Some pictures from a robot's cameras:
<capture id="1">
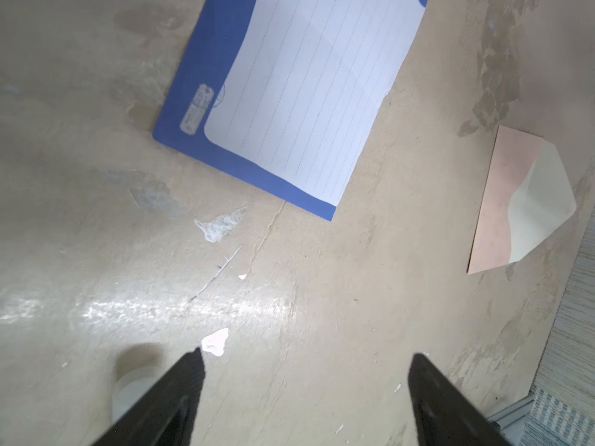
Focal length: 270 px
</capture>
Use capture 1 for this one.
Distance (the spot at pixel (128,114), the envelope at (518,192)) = 41.8 cm
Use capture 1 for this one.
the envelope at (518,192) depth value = 33.7 cm
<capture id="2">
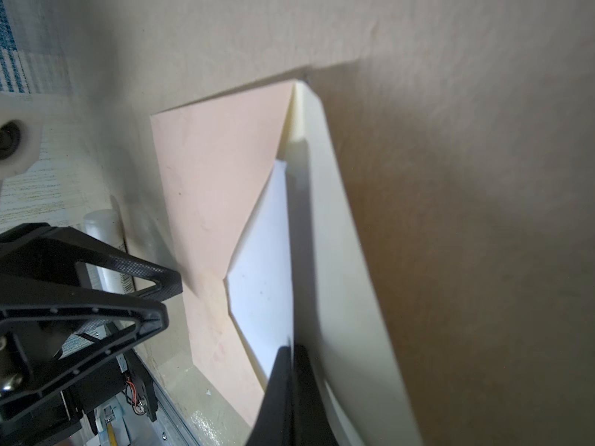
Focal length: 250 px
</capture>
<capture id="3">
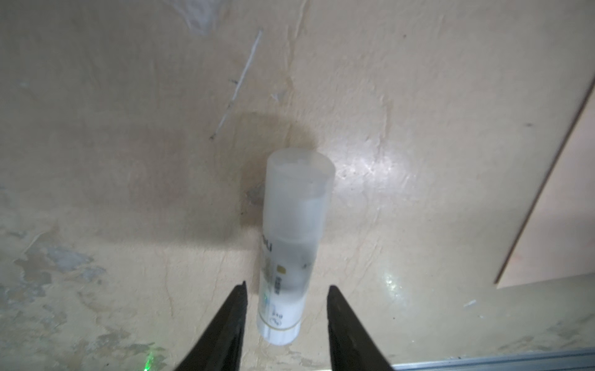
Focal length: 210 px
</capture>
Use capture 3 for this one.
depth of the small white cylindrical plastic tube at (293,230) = 7.6 cm
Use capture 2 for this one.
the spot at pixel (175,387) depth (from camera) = 24.6 cm
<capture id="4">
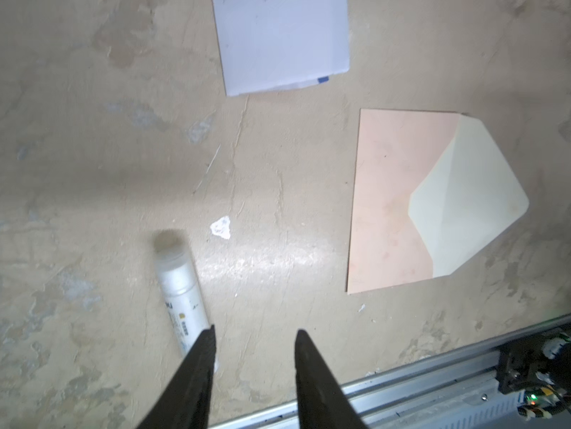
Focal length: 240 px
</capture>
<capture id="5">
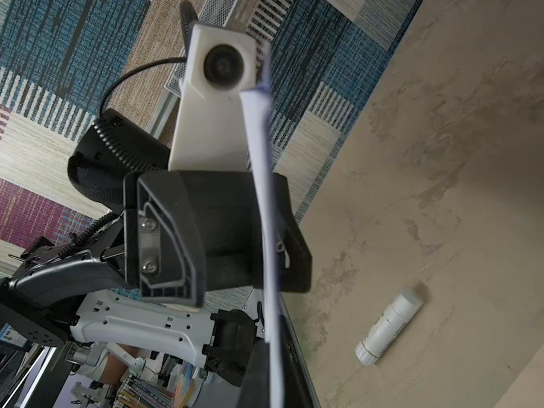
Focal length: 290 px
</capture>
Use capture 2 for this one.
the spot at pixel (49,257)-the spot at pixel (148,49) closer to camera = the spot at pixel (148,49)
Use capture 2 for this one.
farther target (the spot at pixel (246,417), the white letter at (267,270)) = the spot at pixel (246,417)
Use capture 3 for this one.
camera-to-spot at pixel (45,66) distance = 6.9 cm
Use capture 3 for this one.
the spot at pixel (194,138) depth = 8.3 cm
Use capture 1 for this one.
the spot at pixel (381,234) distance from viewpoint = 22.9 cm
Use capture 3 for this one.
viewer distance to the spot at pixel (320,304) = 13.9 cm
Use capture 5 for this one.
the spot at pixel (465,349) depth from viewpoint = 26.9 cm
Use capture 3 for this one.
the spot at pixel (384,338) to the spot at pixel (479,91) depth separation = 8.3 cm
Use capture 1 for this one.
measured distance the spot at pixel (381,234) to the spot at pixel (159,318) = 17.1 cm
